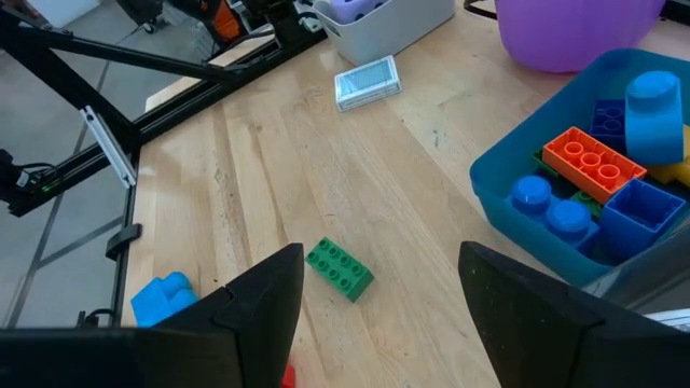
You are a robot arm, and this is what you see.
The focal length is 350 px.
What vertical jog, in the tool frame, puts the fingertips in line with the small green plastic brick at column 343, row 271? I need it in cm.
You'd move 12.3 centimeters down.
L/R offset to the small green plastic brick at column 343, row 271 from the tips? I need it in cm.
1.4 centimeters left.
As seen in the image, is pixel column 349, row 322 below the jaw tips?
Yes.
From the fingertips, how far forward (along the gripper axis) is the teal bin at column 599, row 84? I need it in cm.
The teal bin at column 599, row 84 is 23.3 centimeters ahead.
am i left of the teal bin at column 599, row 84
yes
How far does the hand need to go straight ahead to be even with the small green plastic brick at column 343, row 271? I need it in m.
0.183 meters in the pointing direction.
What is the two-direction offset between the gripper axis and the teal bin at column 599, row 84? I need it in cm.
You'd move 21.9 centimeters right and 4.1 centimeters up.
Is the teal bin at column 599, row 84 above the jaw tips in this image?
Yes.
